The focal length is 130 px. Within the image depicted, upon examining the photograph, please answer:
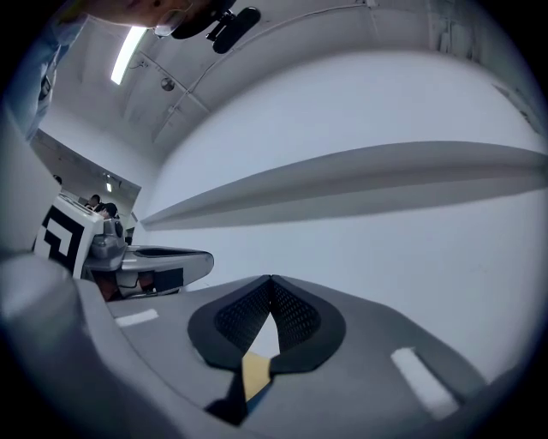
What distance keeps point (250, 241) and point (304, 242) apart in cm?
26.3

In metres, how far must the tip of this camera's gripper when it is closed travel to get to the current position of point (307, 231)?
0.426

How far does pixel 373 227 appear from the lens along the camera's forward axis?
0.399 m

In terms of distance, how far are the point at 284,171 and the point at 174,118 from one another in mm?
2655

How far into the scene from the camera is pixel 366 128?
14.04 inches

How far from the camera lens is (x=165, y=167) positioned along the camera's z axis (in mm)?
1772

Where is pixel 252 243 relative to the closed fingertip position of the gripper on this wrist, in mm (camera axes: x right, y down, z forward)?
(-98, 73, 501)

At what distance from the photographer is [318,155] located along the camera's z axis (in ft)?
1.345

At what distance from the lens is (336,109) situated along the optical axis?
451 millimetres

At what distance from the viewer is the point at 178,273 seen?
102mm

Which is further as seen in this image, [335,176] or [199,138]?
[199,138]

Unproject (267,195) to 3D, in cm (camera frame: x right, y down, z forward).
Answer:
(-3.5, -11.5, 67.2)

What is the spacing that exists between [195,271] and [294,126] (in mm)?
648

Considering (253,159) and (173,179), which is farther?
(173,179)

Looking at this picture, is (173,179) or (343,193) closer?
(343,193)

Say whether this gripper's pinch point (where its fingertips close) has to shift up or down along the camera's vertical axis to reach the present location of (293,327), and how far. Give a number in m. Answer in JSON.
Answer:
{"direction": "down", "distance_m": 0.025}

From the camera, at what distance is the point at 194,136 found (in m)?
1.398

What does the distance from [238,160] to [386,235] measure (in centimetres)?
72.8

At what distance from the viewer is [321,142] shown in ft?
1.390

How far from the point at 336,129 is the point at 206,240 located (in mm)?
912

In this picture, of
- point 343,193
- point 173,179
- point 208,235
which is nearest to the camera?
point 343,193

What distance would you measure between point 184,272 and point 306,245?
442 mm

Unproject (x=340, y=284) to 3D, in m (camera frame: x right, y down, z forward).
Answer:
(0.226, 0.230, 0.384)

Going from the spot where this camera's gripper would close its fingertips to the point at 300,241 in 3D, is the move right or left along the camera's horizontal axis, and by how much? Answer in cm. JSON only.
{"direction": "right", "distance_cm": 11.4}

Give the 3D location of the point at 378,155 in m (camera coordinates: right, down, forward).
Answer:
(0.365, -0.213, 0.352)

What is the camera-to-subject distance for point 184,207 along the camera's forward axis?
3.112 feet

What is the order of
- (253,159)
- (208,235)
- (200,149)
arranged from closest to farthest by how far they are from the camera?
(253,159) < (208,235) < (200,149)
